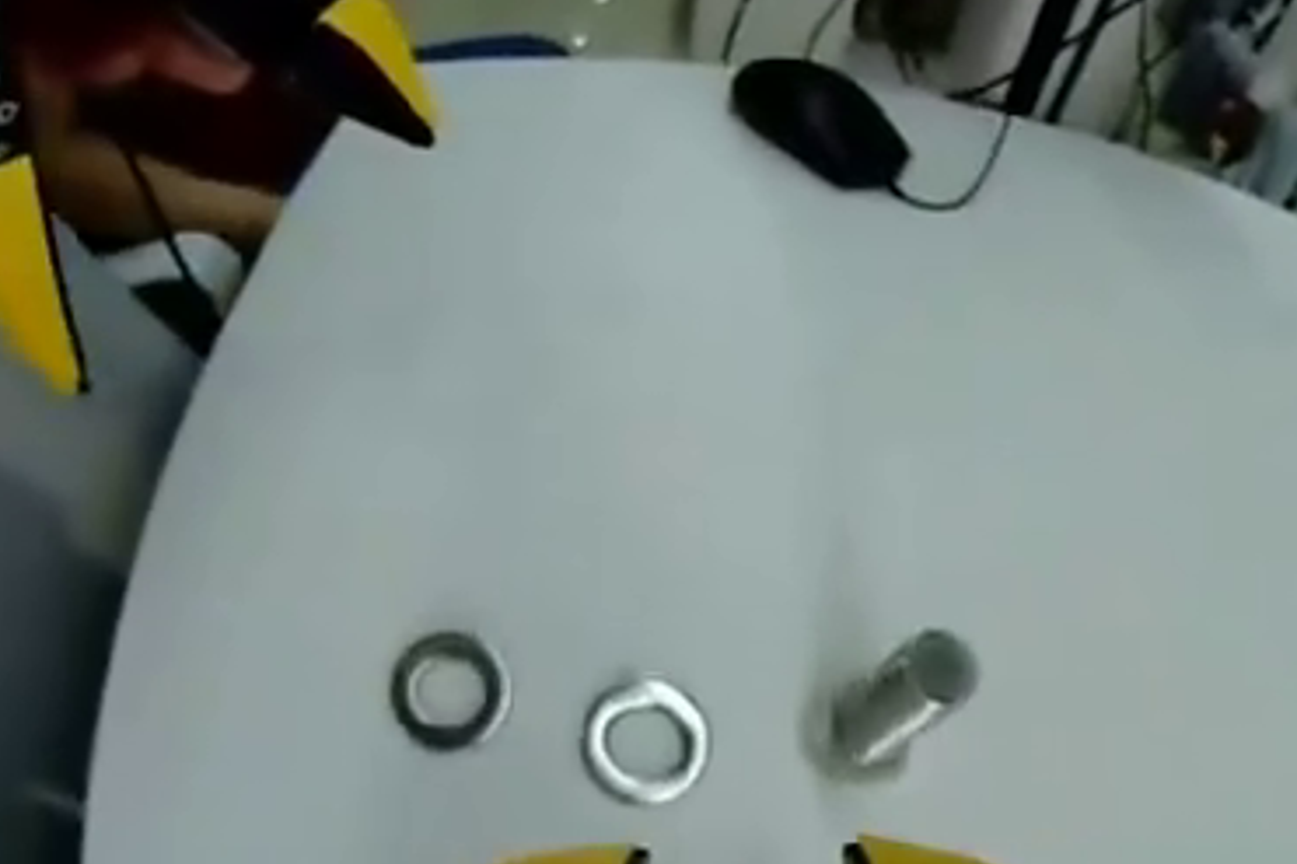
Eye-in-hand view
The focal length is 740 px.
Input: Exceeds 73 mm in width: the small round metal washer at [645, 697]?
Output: No
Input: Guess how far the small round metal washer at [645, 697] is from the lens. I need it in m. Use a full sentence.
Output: In camera coordinates, the small round metal washer at [645, 697] has a depth of 0.209 m.
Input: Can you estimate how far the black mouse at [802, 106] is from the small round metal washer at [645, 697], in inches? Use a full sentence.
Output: The vector from the small round metal washer at [645, 697] to the black mouse at [802, 106] has a length of 11.8 in.
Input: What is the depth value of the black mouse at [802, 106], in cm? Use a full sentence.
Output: The black mouse at [802, 106] has a depth from the camera of 33.7 cm.
